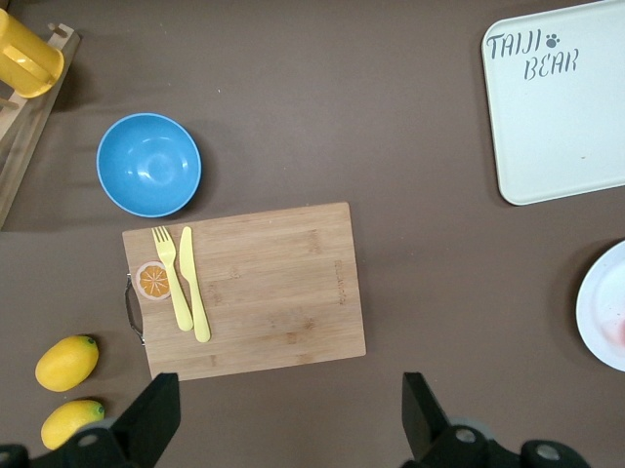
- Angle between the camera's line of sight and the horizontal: 83 deg
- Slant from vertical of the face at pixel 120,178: 40 deg
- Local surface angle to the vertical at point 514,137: 89 deg
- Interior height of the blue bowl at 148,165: 40 millimetres
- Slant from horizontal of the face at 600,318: 16 deg
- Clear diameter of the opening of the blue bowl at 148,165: 124 millimetres
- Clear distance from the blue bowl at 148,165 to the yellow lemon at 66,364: 199 millimetres
